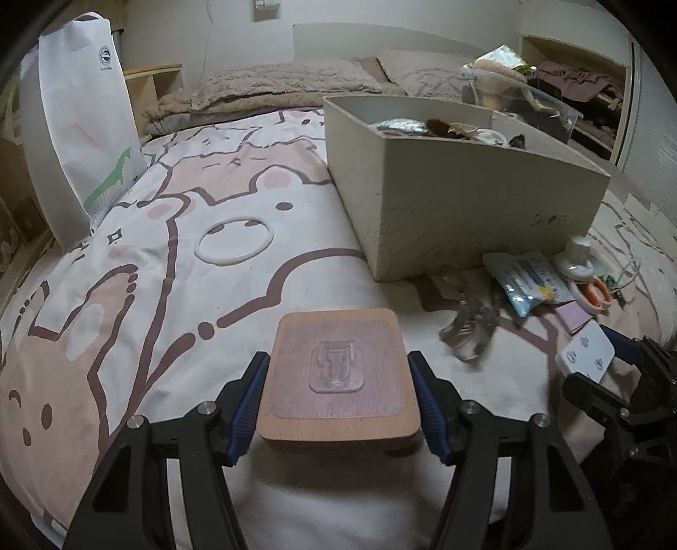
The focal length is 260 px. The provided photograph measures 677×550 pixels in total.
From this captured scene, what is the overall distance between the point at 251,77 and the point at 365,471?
1009 millimetres

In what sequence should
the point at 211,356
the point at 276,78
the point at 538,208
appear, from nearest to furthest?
the point at 211,356 < the point at 538,208 < the point at 276,78

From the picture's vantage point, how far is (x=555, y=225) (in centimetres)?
18.7

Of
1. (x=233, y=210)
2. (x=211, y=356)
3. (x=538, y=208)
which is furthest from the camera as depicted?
(x=233, y=210)

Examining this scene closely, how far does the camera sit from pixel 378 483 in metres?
0.101

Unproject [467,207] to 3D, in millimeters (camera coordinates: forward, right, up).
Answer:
(161, 93, 59)

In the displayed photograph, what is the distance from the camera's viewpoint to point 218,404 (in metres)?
0.079

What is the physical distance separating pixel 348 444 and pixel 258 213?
0.843 ft

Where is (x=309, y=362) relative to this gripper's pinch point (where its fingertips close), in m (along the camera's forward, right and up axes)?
(-0.022, -0.011, 0.004)

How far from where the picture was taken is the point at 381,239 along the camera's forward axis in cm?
17.4

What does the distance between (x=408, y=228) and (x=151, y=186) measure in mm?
433

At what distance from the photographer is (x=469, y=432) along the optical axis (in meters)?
0.065

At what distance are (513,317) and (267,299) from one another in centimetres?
18.9

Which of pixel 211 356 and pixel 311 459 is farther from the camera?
pixel 211 356

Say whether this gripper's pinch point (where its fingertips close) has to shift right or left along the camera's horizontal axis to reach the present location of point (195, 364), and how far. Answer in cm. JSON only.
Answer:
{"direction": "left", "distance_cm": 8.8}

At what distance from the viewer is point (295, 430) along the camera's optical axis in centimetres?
8.4

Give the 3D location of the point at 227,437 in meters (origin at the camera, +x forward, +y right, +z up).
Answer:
(0.068, -0.034, -0.047)

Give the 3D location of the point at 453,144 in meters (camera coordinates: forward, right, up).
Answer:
(0.125, 0.070, 0.086)

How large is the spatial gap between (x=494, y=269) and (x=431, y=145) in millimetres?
116

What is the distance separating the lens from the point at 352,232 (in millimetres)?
251

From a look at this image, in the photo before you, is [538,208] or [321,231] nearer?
[538,208]

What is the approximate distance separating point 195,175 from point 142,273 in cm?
25.3

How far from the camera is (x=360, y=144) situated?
6.61 inches

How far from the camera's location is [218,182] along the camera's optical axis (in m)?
0.344

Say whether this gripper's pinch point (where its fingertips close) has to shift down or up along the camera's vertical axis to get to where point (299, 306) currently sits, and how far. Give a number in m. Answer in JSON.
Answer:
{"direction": "up", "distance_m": 0.023}

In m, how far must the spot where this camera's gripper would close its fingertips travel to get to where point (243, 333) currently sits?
0.070
